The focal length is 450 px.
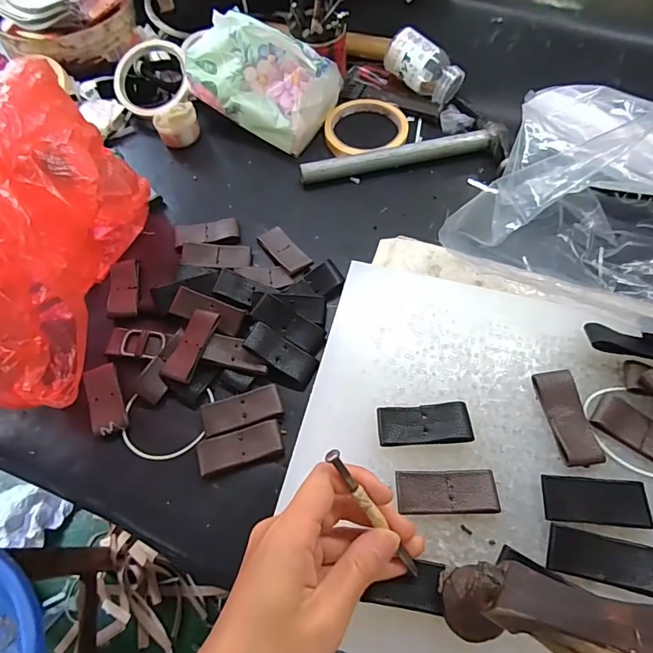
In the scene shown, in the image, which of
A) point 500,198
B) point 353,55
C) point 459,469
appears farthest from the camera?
point 353,55

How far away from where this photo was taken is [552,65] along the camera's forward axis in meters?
0.500

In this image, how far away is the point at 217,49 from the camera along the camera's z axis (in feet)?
1.489

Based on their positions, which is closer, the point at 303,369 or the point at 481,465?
the point at 481,465

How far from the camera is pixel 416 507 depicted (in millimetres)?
280

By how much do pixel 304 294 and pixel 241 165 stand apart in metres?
0.192

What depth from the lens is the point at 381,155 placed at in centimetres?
47.3

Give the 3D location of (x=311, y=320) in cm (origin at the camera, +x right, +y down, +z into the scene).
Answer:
(-1.3, -0.5, 38.8)

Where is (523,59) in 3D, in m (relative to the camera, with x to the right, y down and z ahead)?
(0.222, -0.301, 0.504)

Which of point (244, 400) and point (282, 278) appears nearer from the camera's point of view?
point (244, 400)

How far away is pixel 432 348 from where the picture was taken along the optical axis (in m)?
0.335

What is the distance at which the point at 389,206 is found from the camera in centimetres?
46.3

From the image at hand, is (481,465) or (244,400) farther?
(244,400)

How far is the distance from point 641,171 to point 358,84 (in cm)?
33.0

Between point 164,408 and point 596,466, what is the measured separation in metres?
0.315

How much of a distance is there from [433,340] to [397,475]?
10.3 centimetres

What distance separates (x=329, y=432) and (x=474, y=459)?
97mm

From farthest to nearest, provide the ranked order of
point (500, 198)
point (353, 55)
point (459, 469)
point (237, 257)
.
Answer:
point (353, 55) → point (237, 257) → point (500, 198) → point (459, 469)

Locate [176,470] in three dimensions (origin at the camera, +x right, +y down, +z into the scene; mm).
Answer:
(-113, 109, 339)

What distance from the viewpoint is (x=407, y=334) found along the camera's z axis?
13.40 inches

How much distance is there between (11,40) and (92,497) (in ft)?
1.770

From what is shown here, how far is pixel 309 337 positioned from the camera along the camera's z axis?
1.257 feet

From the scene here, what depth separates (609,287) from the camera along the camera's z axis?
395mm
